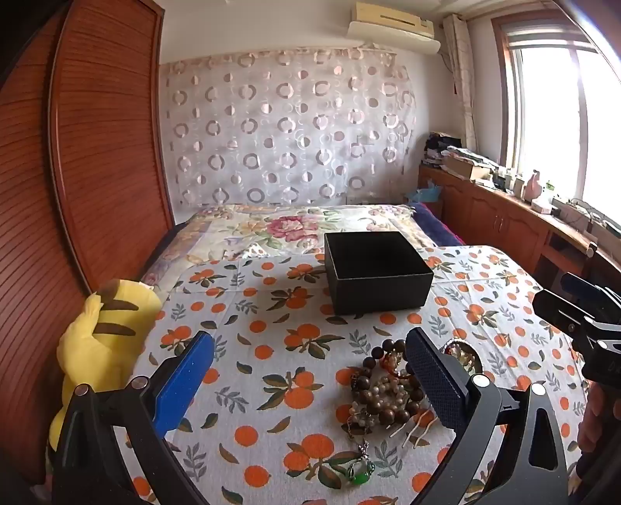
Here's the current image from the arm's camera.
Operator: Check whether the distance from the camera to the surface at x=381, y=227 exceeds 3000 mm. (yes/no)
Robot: No
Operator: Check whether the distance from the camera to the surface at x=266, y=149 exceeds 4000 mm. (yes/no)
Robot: No
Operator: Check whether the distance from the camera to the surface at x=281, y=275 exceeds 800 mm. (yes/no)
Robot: No
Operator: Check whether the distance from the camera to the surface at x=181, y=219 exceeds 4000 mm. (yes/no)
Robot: No
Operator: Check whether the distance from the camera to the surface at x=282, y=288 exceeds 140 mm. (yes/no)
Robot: Yes
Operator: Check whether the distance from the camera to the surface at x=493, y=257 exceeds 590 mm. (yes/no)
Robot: No
